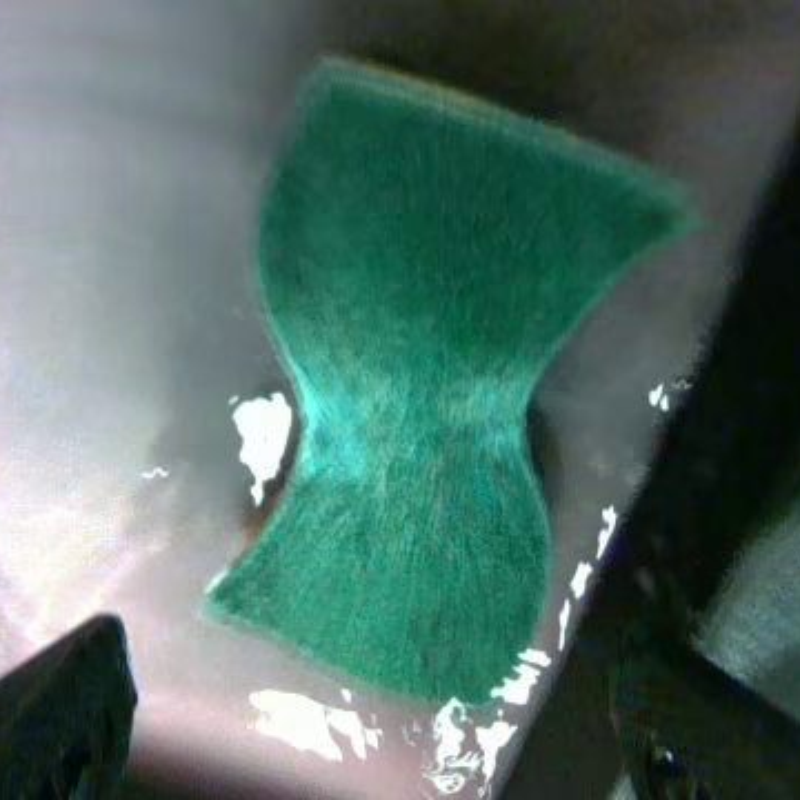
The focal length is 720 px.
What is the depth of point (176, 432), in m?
0.173
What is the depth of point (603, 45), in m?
0.134
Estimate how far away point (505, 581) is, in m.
0.144
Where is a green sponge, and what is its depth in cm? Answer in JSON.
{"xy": [458, 223], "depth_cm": 11.8}
